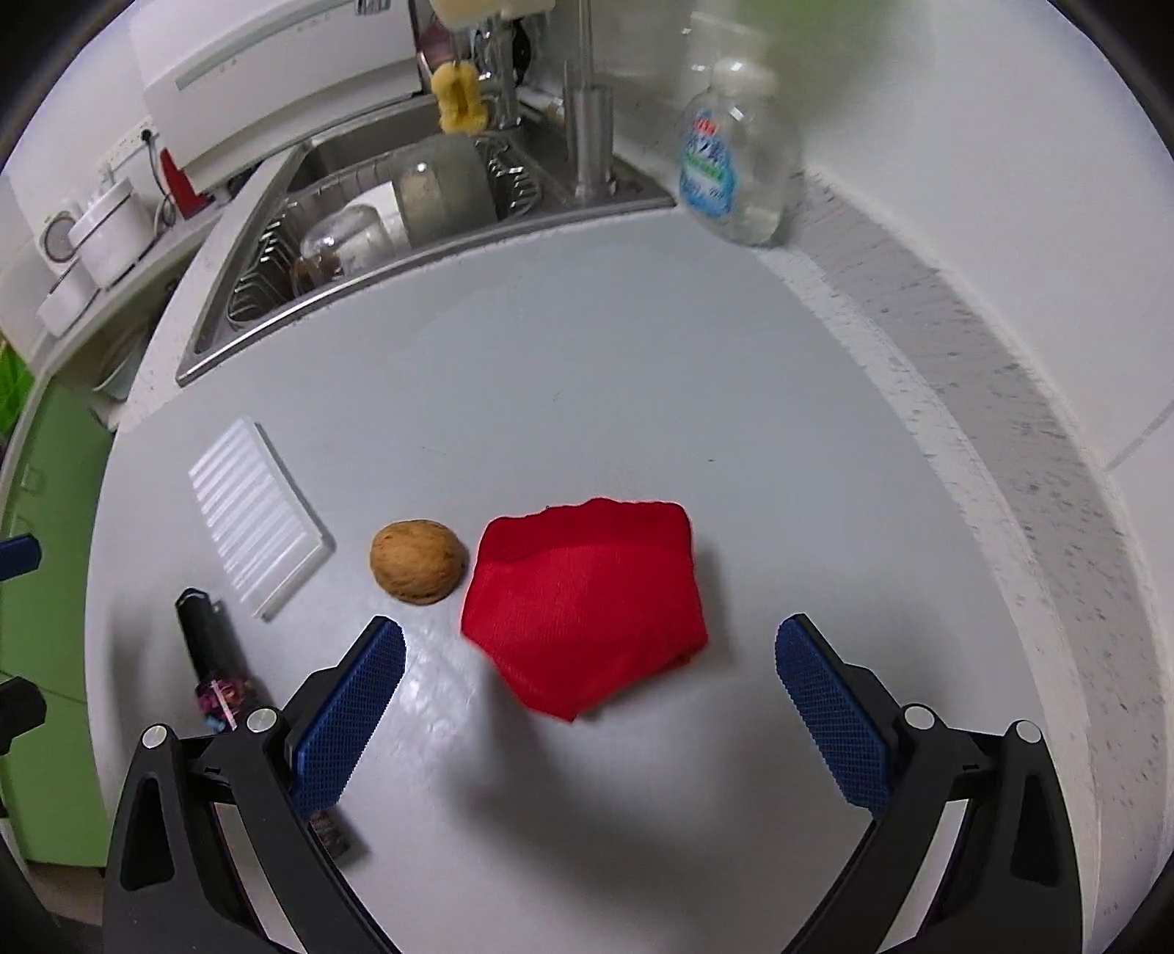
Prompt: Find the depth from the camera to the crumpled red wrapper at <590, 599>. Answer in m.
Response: 0.111m

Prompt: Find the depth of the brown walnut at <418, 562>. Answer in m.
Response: 0.145m

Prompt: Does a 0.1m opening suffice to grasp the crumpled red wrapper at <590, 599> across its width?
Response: Yes

